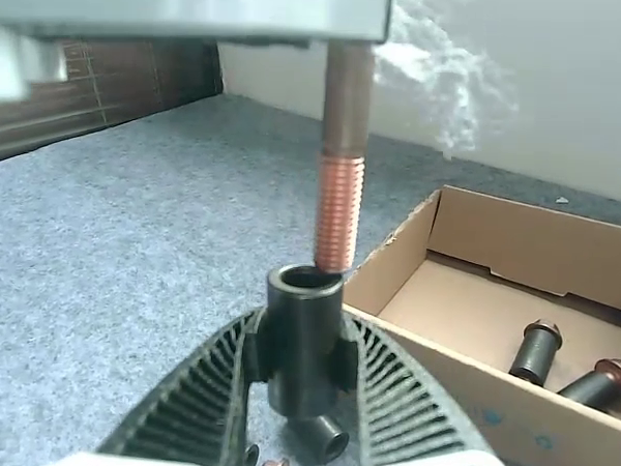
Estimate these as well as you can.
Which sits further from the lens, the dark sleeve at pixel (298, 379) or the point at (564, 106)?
That's the point at (564, 106).
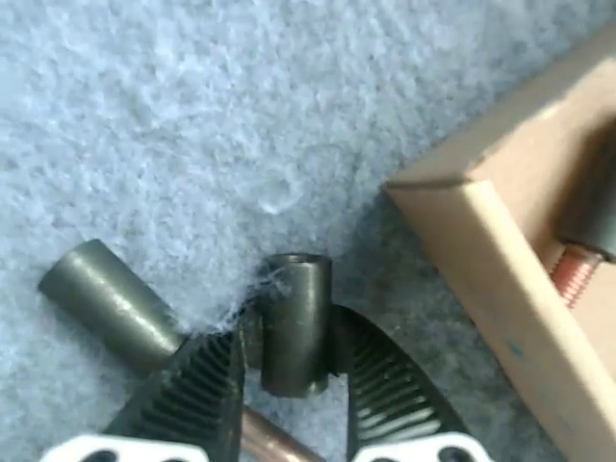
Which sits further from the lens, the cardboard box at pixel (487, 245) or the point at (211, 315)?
That's the point at (211, 315).
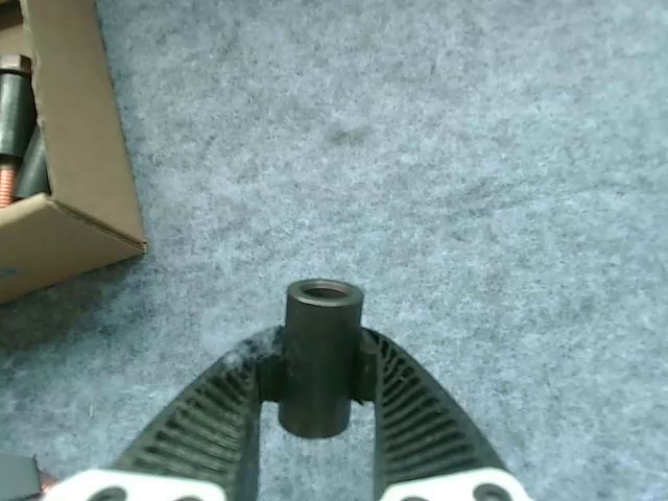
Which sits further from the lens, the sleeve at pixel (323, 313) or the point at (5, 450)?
That's the point at (5, 450).
